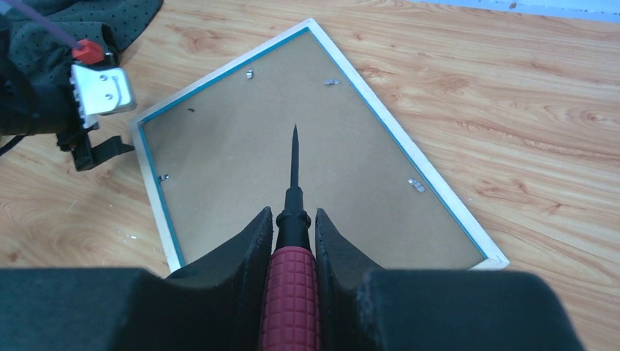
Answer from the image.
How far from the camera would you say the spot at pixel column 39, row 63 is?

I'd say 58.3 cm.

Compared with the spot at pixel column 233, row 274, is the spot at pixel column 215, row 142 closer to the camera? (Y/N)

N.

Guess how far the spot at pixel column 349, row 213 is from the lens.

37.3 cm, roughly.

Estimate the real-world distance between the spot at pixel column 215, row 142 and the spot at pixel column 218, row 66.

~15.0 cm

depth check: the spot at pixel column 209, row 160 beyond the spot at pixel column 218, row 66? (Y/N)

N.

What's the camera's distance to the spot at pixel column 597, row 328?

29.1 cm or so.

